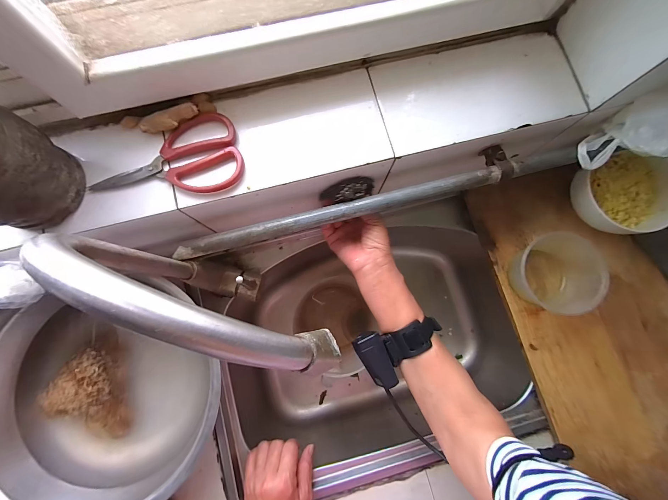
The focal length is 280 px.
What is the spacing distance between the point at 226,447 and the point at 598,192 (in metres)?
0.676

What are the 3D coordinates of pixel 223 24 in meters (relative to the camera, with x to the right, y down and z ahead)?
(-0.106, -0.216, 0.271)

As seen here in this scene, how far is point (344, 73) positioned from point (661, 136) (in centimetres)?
35.7

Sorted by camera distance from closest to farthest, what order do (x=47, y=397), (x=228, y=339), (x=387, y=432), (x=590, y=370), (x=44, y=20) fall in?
(x=228, y=339)
(x=44, y=20)
(x=47, y=397)
(x=590, y=370)
(x=387, y=432)

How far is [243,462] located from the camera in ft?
1.406

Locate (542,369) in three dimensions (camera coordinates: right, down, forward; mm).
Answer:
(322, 184, 437)

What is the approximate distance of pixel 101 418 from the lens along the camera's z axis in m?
0.394

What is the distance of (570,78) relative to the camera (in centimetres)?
34.5

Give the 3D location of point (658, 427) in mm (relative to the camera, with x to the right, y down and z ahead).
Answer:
(476, 261, 415)

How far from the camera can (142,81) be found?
29.5 centimetres

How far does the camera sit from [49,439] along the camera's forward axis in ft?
1.265

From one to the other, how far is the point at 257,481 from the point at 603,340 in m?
0.556

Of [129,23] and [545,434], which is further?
[545,434]

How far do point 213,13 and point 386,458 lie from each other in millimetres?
611

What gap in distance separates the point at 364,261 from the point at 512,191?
1.002 ft

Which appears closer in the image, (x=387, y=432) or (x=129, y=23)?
(x=129, y=23)

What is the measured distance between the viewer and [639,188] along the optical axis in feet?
1.316

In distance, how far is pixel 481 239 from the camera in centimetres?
47.8

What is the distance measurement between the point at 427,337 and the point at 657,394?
387 millimetres

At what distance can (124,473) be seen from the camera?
0.397 meters

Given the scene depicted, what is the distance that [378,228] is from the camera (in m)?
0.373

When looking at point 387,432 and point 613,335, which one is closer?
point 613,335

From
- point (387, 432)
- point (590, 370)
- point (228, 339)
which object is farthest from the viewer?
point (387, 432)
